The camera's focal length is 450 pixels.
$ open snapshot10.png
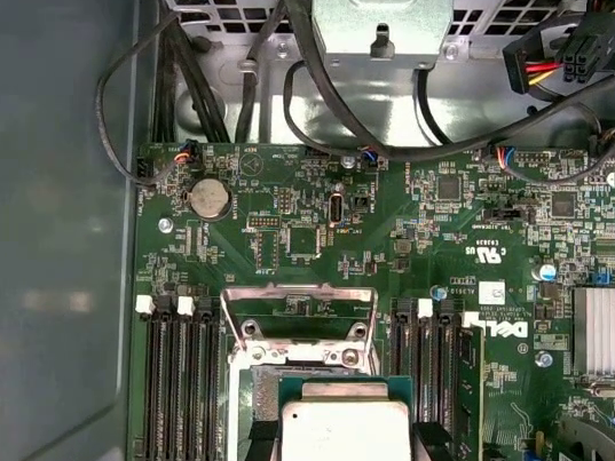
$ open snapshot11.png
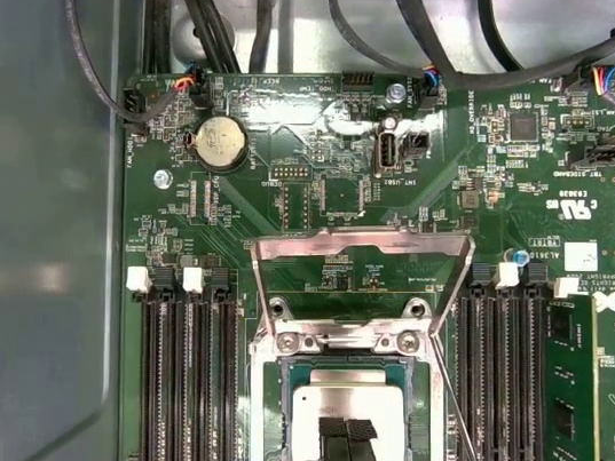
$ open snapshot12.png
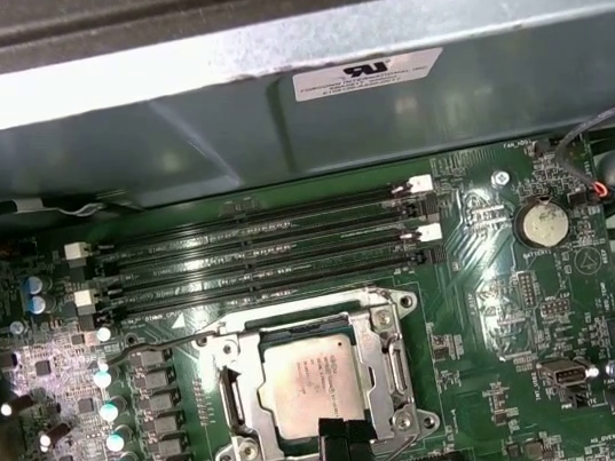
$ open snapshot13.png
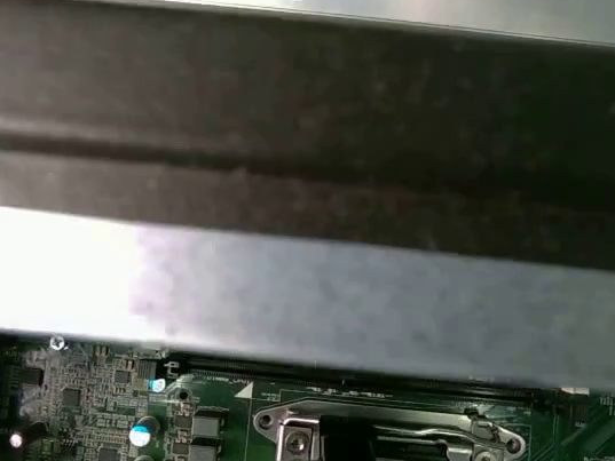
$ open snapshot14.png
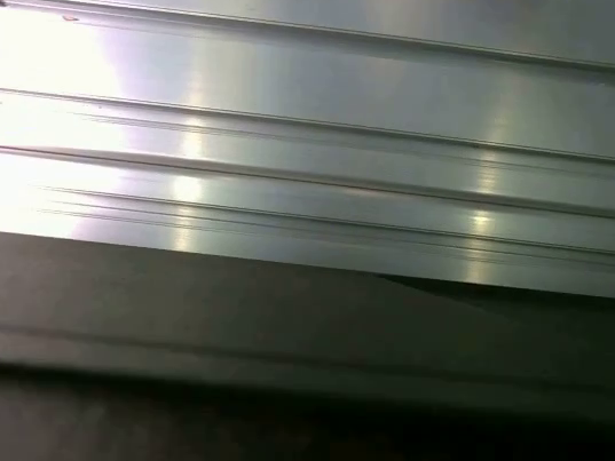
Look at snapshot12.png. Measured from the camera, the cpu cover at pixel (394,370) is 7.7 in away.
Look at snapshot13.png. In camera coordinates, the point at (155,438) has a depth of 6.6 in.
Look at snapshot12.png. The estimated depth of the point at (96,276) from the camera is 7.7 in.
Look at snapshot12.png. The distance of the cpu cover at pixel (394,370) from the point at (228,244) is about 3.6 in.
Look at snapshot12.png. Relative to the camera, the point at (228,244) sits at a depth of 8.0 in.
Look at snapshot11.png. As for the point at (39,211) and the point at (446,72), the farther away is the point at (446,72).
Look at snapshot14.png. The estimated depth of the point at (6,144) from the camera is 8.6 in.
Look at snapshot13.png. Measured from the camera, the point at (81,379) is 6.7 in away.
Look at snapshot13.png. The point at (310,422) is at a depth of 6.5 in.
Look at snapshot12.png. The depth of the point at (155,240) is 8.1 in.
